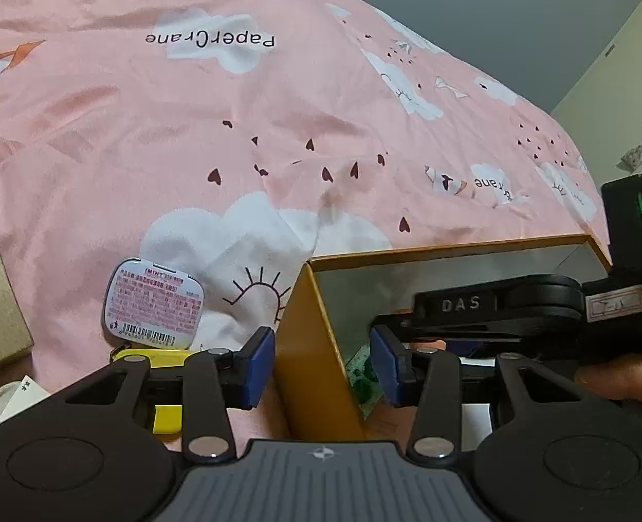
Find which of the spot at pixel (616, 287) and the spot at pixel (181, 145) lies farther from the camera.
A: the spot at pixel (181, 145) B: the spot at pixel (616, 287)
A: the spot at pixel (181, 145)
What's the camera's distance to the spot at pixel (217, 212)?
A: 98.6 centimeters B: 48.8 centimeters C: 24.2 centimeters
C: 24.2 centimeters
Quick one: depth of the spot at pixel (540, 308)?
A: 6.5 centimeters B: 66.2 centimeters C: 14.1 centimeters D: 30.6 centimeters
C: 14.1 centimeters
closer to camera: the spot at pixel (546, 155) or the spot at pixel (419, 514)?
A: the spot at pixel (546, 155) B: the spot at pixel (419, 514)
B: the spot at pixel (419, 514)
